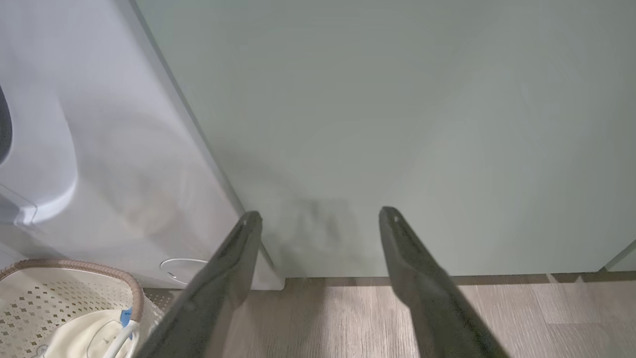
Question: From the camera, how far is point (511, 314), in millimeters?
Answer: Around 405 millimeters.

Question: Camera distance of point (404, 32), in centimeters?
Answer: Around 15.1 centimeters.

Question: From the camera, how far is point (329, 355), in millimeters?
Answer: Around 398 millimeters.

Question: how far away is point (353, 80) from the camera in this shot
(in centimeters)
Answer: Around 17.2 centimeters.

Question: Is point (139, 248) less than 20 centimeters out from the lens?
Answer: No.

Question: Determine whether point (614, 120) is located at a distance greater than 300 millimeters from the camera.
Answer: No.

